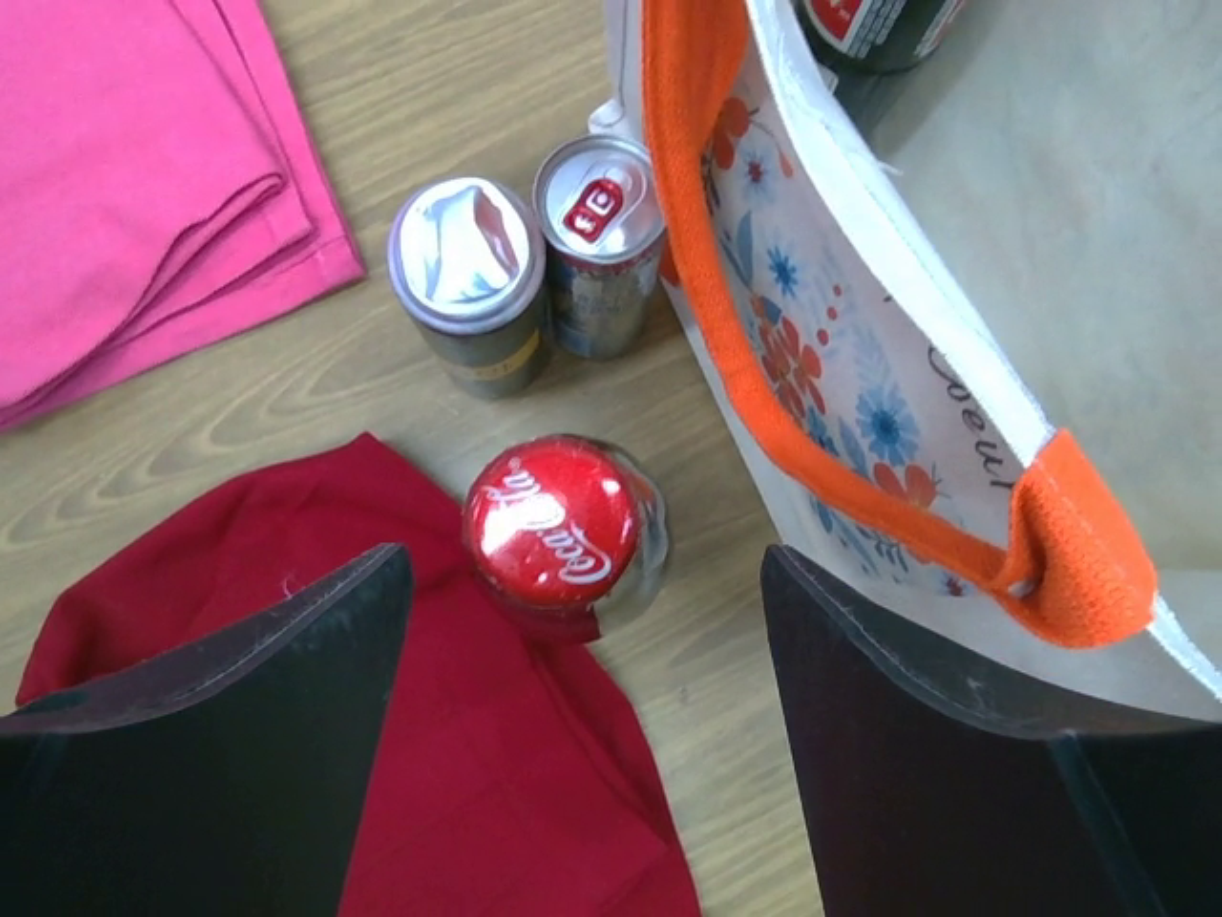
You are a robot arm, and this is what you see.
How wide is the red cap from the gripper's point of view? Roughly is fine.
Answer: 3 centimeters
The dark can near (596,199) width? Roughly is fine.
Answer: 4 centimeters
